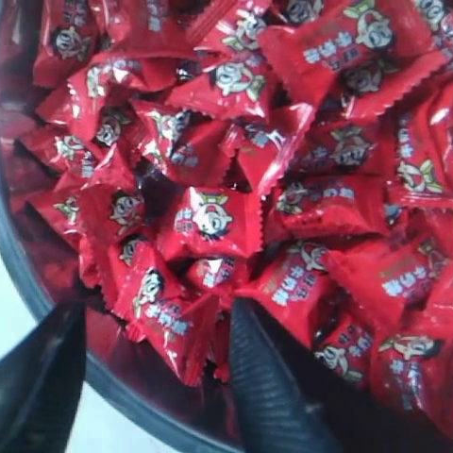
Q1. What is the Euclidean distance from the gripper fingertips to the steel bowl at (x=3, y=227)? Answer in cm.
A1. 7.8

